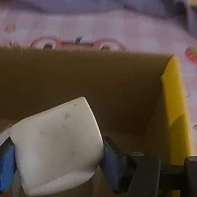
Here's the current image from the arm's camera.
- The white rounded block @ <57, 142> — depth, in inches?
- about 4.9in
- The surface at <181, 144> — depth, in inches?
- about 6.7in
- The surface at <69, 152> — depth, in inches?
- about 4.9in
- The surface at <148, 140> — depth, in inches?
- about 10.2in
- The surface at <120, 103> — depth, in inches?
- about 10.1in
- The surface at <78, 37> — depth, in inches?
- about 16.1in
